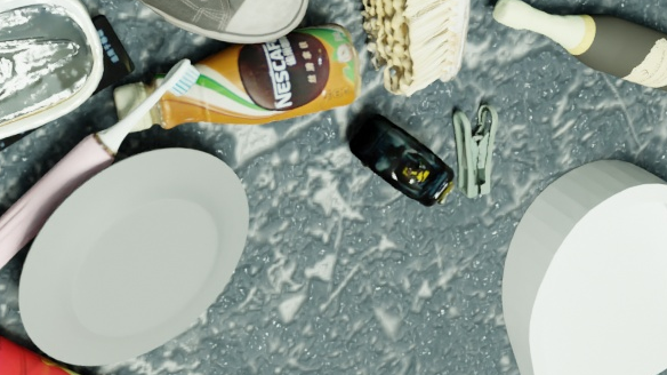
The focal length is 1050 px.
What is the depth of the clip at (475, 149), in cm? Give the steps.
Endpoints: (480, 103), (487, 193)
Real size ≈ 7.2 cm
Apparent size = sqrt((487 - 480)^2 + (193 - 103)^2) = 90 px
Depth = focal length * real size / apparent size = 1050 * 7.2 / 90 = 84.0 cm
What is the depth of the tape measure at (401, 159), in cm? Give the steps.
Endpoints: (354, 124), (448, 194)
Real size ≈ 8.7 cm
Apparent size = sqrt((448 - 354)^2 + (194 - 124)^2) = 117 px
Depth = focal length * real size / apparent size = 1050 * 8.7 / 117 = 78.1 cm
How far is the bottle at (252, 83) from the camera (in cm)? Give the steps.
Endpoints: (119, 116), (359, 57)
Real size ≈ 17.0 cm
Apparent size = sqrt((359 - 119)^2 + (116 - 57)^2) = 247 px
Depth = focal length * real size / apparent size = 1050 * 17.0 / 247 = 72.3 cm
